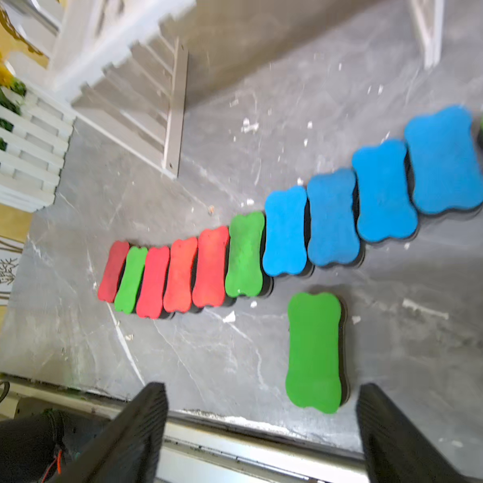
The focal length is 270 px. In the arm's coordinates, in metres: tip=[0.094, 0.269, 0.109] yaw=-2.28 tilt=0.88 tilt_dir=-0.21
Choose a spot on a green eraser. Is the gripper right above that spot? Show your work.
Green eraser: pixel (126, 297)
Where the gripper would land: (336, 365)
Offset right in the image: about -0.223 m
Offset up in the image: about 0.050 m
Image right, in the arm's axes = (cos(yaw), sin(yaw)) = (cos(-2.28), sin(-2.28)) = (-0.651, -0.759)
Image up, in the arm's axes = (-sin(yaw), cos(yaw)) = (0.759, -0.651)
Move = offset right * image right + offset up * image up = -0.223 * (-0.651, -0.759) + 0.050 * (0.759, -0.651) = (0.183, 0.137) m
New position = tip + move = (0.094, 0.269) + (0.183, 0.137) = (0.277, 0.406) m
Distance to move = sqrt(0.183^2 + 0.137^2) = 0.229 m
Lined up (within 0.02 m)? 0.229 >= 0.02, so no
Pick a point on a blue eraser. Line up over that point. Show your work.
Blue eraser: pixel (451, 183)
Where the gripper would land: (336, 365)
Offset right in the image: about 0.078 m
Offset up in the image: about 0.104 m
Image right, in the arm's axes = (cos(yaw), sin(yaw)) = (cos(-2.28), sin(-2.28)) = (-0.651, -0.759)
Image up, in the arm's axes = (-sin(yaw), cos(yaw)) = (0.759, -0.651)
Move = offset right * image right + offset up * image up = 0.078 * (-0.651, -0.759) + 0.104 * (0.759, -0.651) = (0.028, -0.127) m
New position = tip + move = (0.094, 0.269) + (0.028, -0.127) = (0.122, 0.142) m
Distance to move = sqrt(0.028^2 + (-0.127)^2) = 0.130 m
Already lined up (within 0.02 m)? 0.130 >= 0.02, so no
